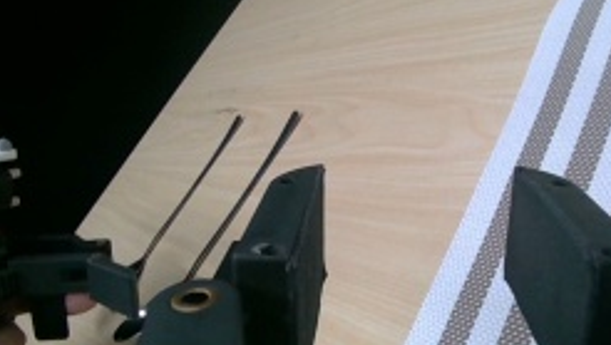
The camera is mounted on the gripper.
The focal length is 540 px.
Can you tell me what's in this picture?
A dark gripper is held over a light wooden table with two thin metal utensils lying side by side and a woven mat on the right.
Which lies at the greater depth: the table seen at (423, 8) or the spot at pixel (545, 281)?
The table seen at (423, 8).
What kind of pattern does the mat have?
White and grey-brown stripes
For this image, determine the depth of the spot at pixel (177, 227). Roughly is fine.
0.42m.
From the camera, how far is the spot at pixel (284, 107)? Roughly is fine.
0.40m.
